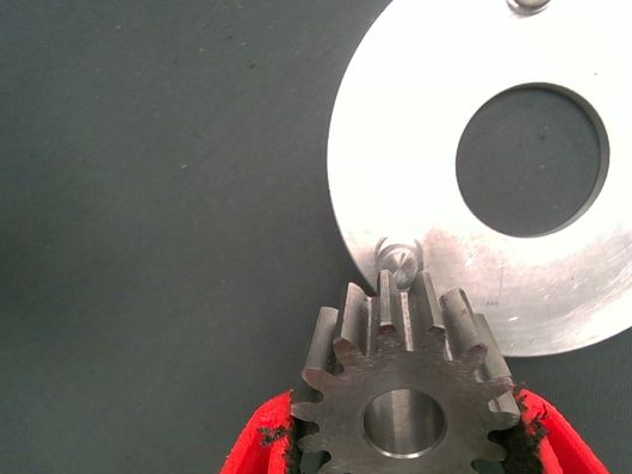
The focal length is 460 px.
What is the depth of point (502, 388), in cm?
8.0
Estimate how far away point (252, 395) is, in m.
0.186
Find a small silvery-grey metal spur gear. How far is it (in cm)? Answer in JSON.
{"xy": [407, 375], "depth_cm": 7.9}
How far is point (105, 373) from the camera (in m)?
0.189
